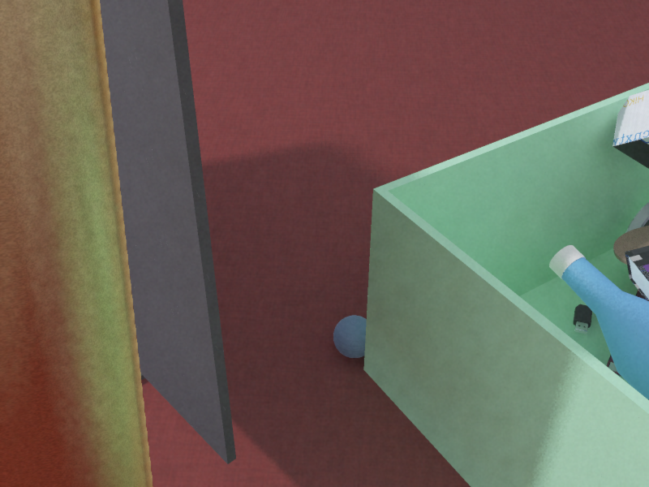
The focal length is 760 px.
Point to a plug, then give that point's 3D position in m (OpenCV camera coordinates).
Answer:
(582,318), at (0.272, 0.079, 0.803)

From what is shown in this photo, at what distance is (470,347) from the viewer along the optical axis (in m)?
0.585

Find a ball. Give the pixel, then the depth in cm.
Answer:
(350, 336), 74.9 cm

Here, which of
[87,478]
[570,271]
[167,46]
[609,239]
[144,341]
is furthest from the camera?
[609,239]

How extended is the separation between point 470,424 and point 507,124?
63.1 cm

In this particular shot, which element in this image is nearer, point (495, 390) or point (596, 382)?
point (596, 382)

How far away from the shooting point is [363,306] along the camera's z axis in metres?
0.835

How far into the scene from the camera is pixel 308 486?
0.660m

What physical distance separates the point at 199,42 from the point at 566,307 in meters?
0.841

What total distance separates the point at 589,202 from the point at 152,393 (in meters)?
0.496

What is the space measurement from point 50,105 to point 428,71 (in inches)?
44.29

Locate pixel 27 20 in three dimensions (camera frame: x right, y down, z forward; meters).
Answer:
(-0.077, -0.058, 0.198)

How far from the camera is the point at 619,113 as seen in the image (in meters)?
0.754

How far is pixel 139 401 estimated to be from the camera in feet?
1.010

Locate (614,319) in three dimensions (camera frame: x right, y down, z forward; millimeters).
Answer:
(256, 67, 672)

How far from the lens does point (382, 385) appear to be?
73.9 centimetres

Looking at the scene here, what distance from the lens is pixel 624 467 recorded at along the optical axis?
18.96 inches

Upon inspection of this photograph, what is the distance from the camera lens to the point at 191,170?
41.4 cm

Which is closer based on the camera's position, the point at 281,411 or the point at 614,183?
the point at 281,411
